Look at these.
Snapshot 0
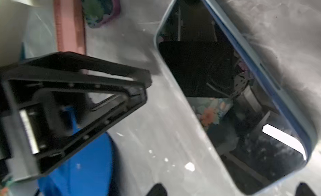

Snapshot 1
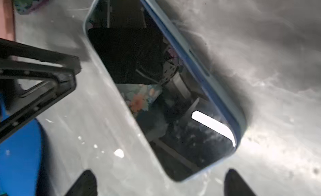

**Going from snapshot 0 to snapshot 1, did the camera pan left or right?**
right

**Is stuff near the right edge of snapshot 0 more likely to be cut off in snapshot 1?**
no

